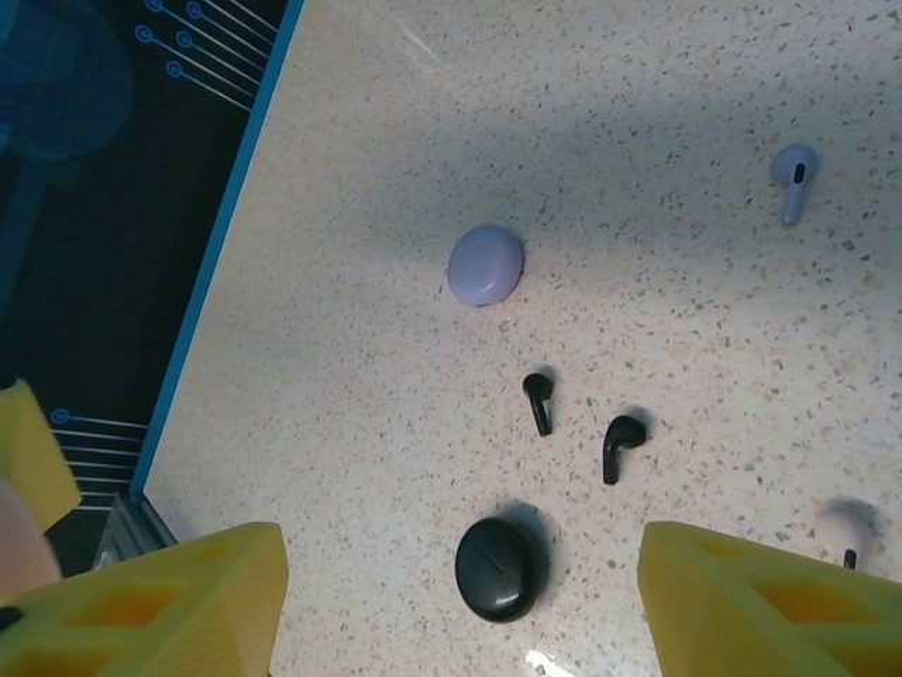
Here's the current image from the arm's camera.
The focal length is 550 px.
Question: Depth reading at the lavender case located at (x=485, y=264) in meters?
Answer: 0.315 m

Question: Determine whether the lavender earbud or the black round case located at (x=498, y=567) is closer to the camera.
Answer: the lavender earbud

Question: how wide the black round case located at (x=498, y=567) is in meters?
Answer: 0.046 m

